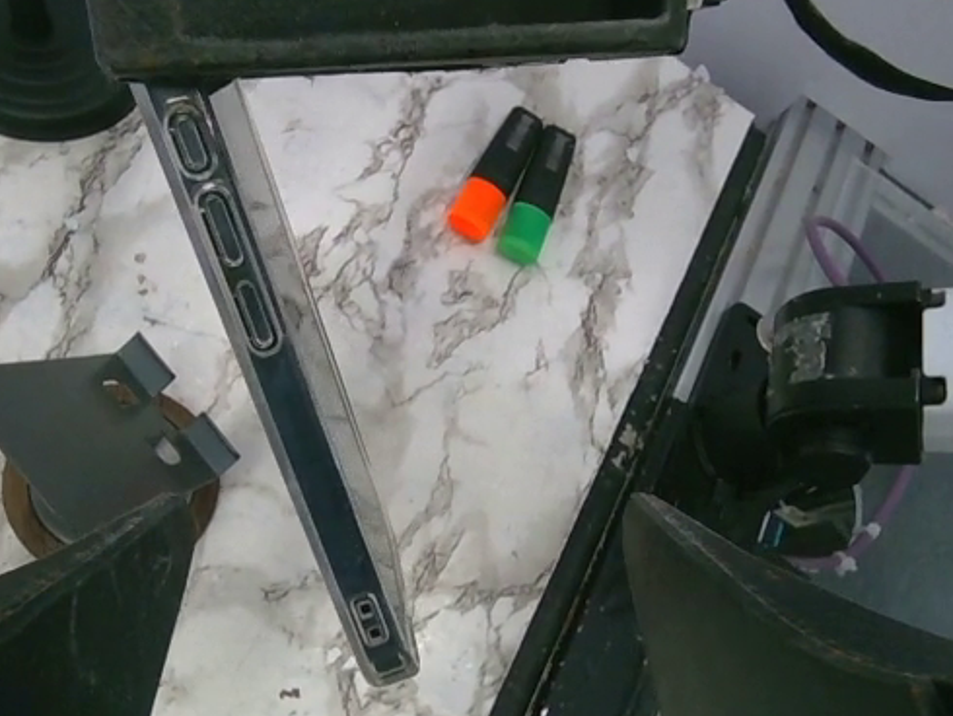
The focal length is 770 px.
Q1. From fingertips to the phone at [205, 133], what's the distance?
A1. ~76 millimetres

Q2. How far laterally do the gripper fingers have to travel to be aligned with the round stand at [0, 22]?
A2. Left 221 millimetres

Q3. How much approach distance remains between the fingertips and the round stand at [0, 22]?
A3. ~326 millimetres

